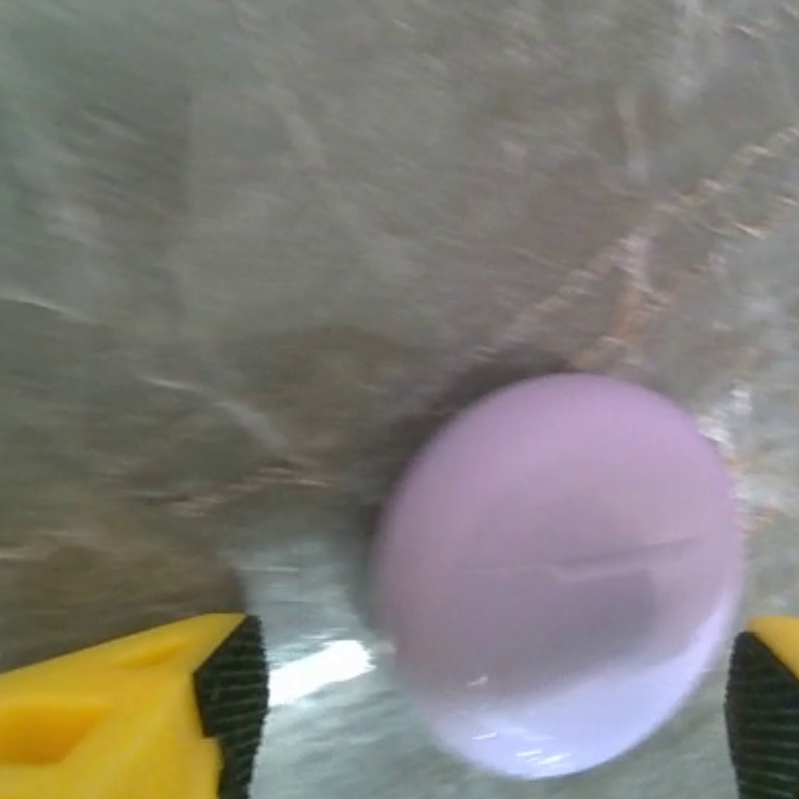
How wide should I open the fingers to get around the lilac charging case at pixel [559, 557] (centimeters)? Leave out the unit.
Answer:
4.5
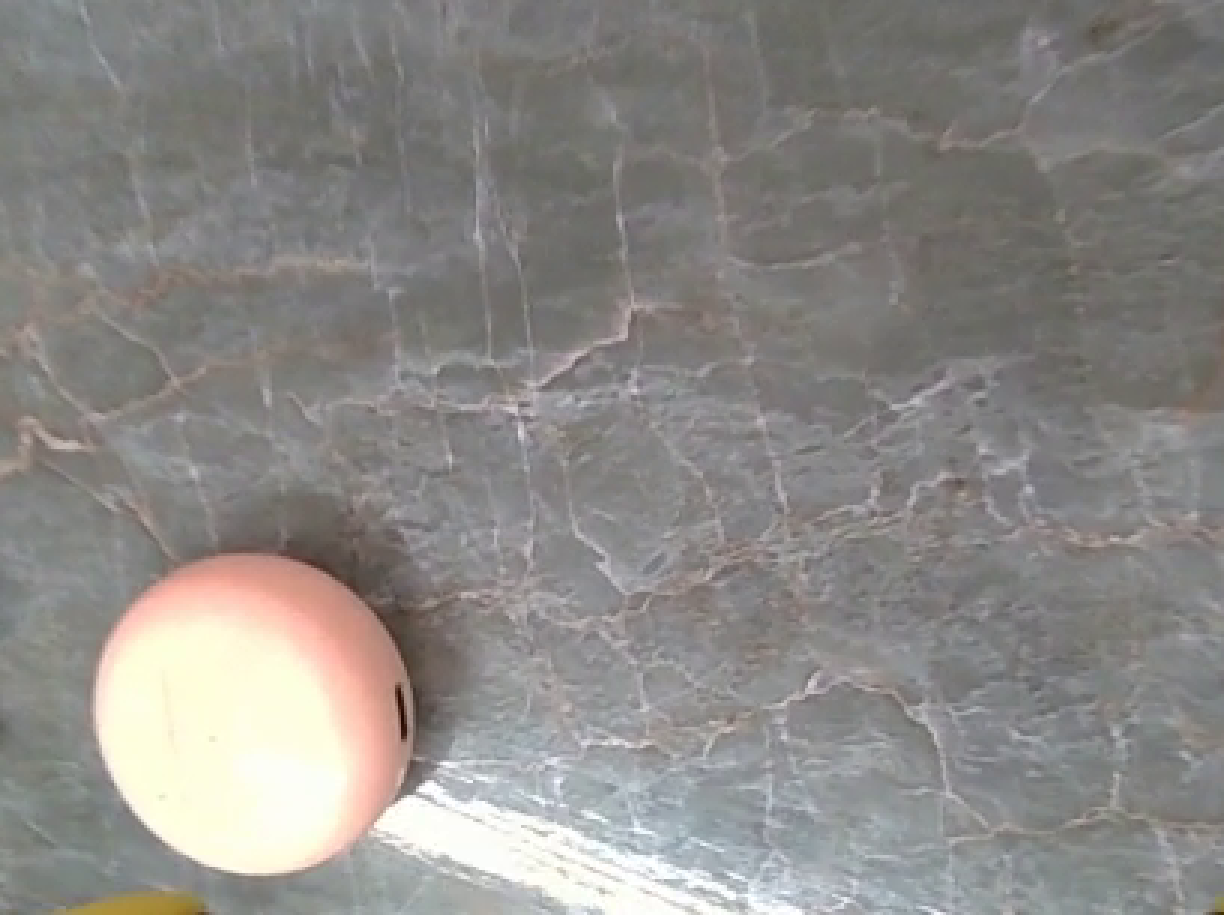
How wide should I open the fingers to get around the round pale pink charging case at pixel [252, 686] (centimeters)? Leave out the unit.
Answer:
4.8
